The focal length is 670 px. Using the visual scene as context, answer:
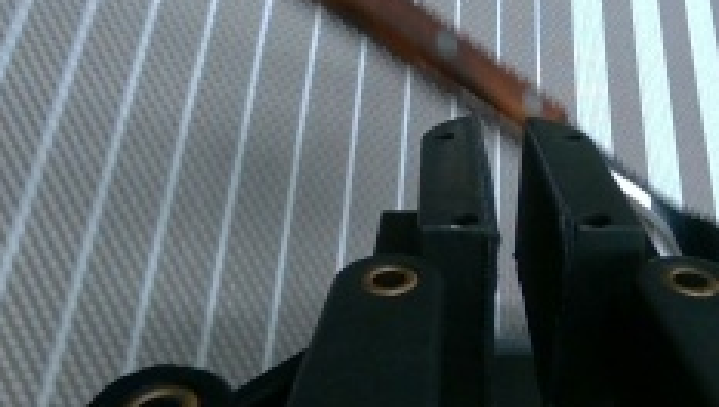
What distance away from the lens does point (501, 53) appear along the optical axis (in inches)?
7.22

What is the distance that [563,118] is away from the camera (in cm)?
17.0

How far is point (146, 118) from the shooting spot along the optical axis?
152mm

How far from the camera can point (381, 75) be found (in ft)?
0.561

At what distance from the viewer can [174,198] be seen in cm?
14.8

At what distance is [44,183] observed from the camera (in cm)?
14.3

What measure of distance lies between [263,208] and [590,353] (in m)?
0.090

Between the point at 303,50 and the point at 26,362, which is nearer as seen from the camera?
the point at 26,362

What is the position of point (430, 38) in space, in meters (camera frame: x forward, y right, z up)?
(0.163, 0.018, 0.041)

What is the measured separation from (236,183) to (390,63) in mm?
52

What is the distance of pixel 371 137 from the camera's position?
16.5 centimetres

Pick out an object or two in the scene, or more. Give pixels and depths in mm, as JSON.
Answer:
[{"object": "grey striped woven placemat", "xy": [168, 94], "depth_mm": 155}, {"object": "wooden-handled metal fork", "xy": [402, 35], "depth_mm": 162}]

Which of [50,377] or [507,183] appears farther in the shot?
[507,183]

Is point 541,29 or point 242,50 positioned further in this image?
point 541,29

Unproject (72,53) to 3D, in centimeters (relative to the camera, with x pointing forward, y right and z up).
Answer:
(15.3, -6.3, 3.3)

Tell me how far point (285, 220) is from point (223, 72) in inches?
1.53

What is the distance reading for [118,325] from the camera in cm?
13.8
